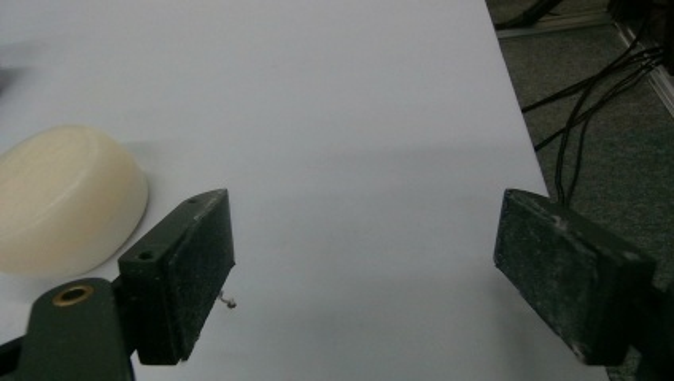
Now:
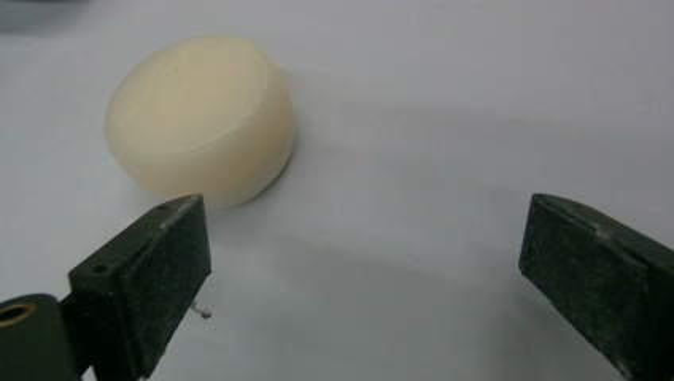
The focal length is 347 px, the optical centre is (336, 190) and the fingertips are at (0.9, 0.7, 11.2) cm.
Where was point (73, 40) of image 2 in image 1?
out of view
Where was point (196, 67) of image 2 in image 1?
[37, 156]
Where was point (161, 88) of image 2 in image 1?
[5, 179]
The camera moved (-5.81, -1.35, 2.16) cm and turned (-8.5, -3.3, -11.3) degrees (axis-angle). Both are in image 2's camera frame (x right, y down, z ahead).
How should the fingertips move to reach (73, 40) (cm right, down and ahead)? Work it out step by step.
Same point in image 1: out of view, so can't triangulate
Estimated depth ≈ 21.4 cm
Right of the camera ≈ -16.4 cm
Down from the camera ≈ -9.4 cm
Offset = (right, down, depth) - fingertips = (-16.4, -9.4, 21.4) - (0.9, 0.7, 11.2) = (-17.3, -10.1, 10.2) cm
Is that point where the fingertips would close? no
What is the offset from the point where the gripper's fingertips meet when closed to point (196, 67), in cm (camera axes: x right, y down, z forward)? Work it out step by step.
Same point in image 1: (37, 156)
Lens distortion: small
With the camera's turn undone = (37, 156) rotated by (8.5, 3.3, 11.3) degrees = (77, 50)
Parallax in x = 77 - 196 = -119 px
Pixels from centre = 77 - 336 = -259 px
Depth = (focal length × move right - pixels from centre × move ahead) / parallax = (347 × (-5.81) - (-259) × 2.16) / (-119) = (-2016.07 - (-559.44)) / (-119) = -1456.63 / (-119) = 12.2 cm
Right of the camera = (x - centre x) × depth / focal length = (196 - 336) × 12.2 / 347 = -4.9 cm
Down from the camera = (y - centre y) × depth / focal length = (67 - 190) × 12.2 / 347 = -4.3 cm
Offset = (right, down, depth) - fingertips = (-4.9, -4.3, 12.2) - (0.9, 0.7, 11.2) = (-5.8, -5.0, 1.0) cm
Is that point where the fingertips would close? no
